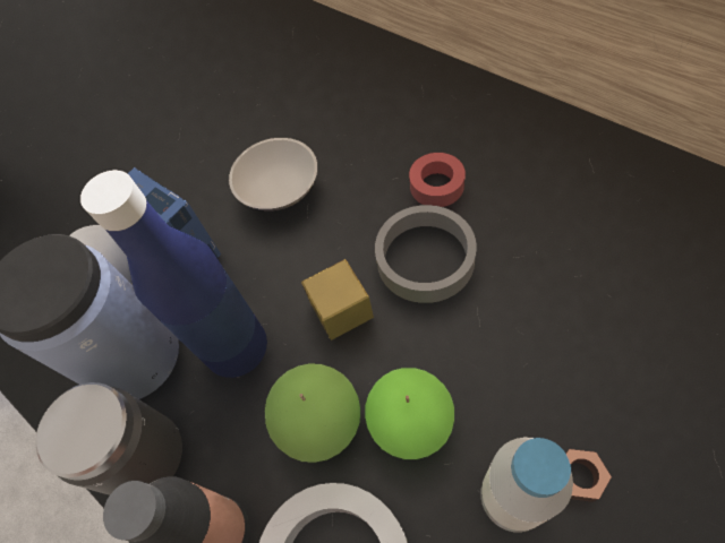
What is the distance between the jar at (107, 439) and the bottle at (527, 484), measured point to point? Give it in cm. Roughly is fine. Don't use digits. twenty-seven centimetres
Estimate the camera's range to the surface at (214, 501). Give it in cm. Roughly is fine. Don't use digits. thirty-seven centimetres
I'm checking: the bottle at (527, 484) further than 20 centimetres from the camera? yes
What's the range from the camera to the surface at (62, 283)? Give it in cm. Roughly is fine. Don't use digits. thirty-eight centimetres
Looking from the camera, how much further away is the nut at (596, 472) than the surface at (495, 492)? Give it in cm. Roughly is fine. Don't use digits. seven centimetres
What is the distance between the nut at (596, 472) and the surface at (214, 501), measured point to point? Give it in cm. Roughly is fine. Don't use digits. twenty-seven centimetres
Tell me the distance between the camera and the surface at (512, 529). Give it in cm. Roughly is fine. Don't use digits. forty centimetres
